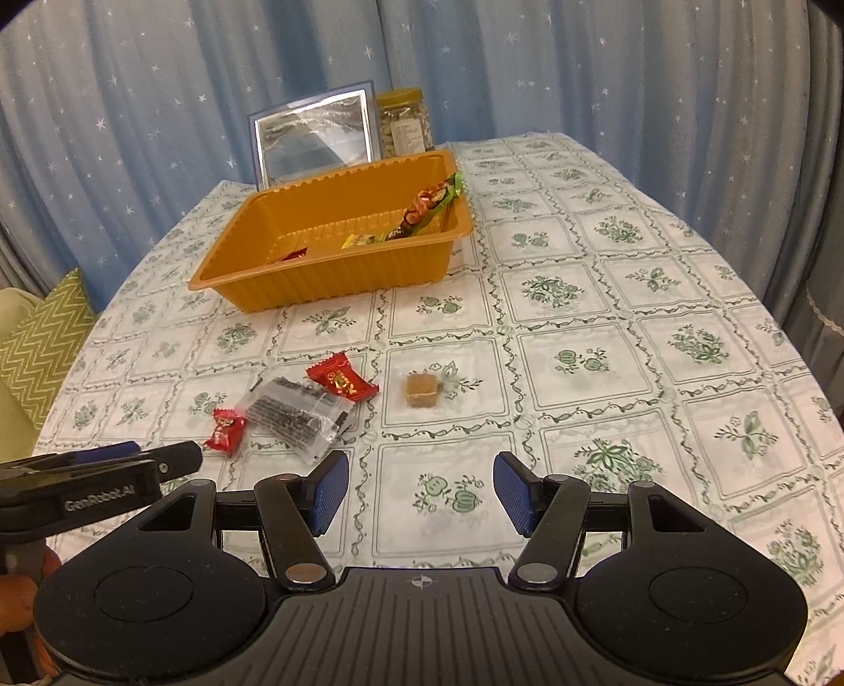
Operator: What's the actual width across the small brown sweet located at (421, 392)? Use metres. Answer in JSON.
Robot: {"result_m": 0.024}
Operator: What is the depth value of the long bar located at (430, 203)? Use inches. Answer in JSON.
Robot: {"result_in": 13.4}
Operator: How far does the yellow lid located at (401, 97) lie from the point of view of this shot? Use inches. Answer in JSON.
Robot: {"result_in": 20.6}
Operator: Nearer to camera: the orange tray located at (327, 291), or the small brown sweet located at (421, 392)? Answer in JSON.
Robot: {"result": "small brown sweet"}
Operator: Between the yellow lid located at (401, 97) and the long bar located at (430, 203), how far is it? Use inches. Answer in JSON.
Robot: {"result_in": 13.2}
